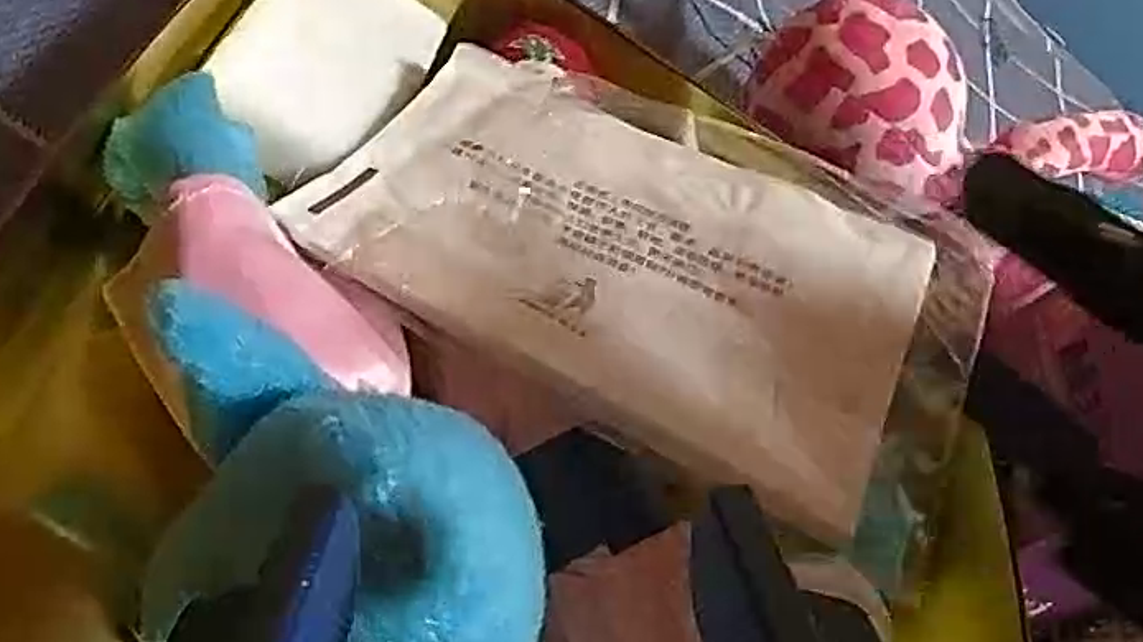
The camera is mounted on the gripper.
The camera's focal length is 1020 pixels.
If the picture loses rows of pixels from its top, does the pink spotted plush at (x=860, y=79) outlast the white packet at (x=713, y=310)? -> no
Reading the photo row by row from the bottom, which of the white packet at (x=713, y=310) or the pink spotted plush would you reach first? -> the white packet
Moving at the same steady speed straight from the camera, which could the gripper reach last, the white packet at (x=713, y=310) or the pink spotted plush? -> the pink spotted plush
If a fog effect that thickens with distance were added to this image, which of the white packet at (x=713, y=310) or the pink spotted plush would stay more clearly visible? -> the white packet
